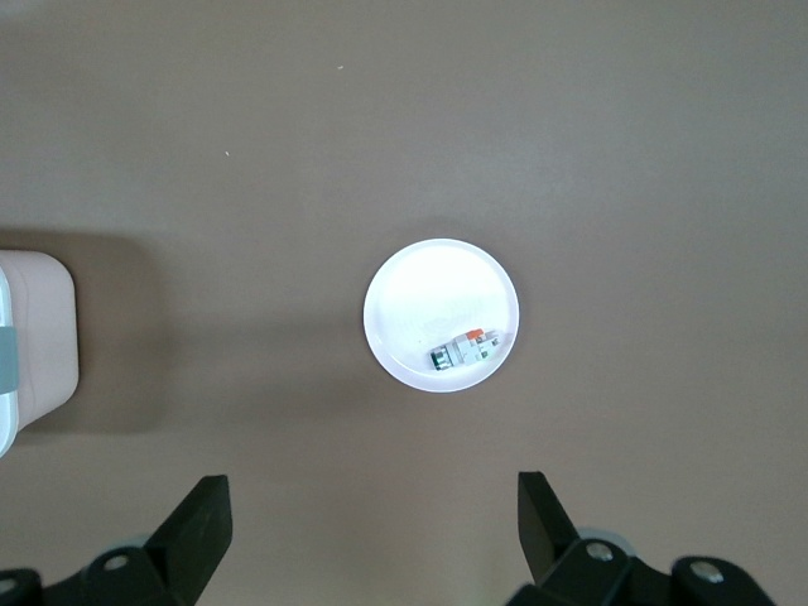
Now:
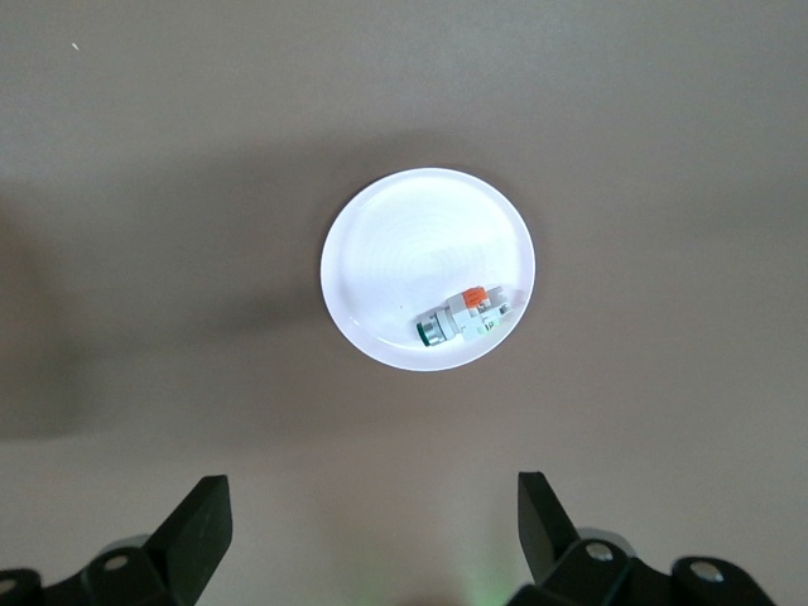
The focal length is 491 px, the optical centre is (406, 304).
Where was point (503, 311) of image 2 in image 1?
[494, 343]
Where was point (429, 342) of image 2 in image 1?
[440, 367]
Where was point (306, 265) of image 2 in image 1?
[353, 305]
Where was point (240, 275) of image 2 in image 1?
[305, 309]
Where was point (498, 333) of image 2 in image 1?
[491, 365]
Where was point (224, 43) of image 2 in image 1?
[319, 155]
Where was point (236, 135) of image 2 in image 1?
[318, 211]
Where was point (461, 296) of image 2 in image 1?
[465, 335]
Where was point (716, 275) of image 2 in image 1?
[658, 333]
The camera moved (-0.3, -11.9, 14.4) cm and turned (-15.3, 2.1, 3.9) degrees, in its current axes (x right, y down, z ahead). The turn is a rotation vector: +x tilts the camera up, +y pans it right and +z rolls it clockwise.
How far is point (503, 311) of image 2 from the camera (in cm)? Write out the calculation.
In image 1: (494, 343)
Lens distortion: small
Without the rotation = (494, 343) rotated by (15.3, -2.1, -3.9) degrees = (475, 205)
Shift in y = 205 - 311 = -106 px
Pixels from centre = 205 - 304 = -99 px
Depth = (focal length · move down - pixels from centre · move ahead) / shift = (491 · (-11.9) - (-99) · 14.4) / (-106) = (-5842.9 - (-1425.6)) / (-106) = -4417.3 / (-106) = 41.7 cm
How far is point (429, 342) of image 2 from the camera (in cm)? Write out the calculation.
In image 1: (440, 367)
Lens distortion: small
Without the rotation = (440, 367) rotated by (15.3, -2.1, -3.9) degrees = (422, 233)
Shift in y = 233 - 342 = -109 px
Pixels from centre = 233 - 304 = -71 px
Depth = (focal length · move down - pixels from centre · move ahead) / shift = (491 · (-11.9) - (-71) · 14.4) / (-109) = (-5842.9 - (-1022.4)) / (-109) = -4820.5 / (-109) = 44.2 cm
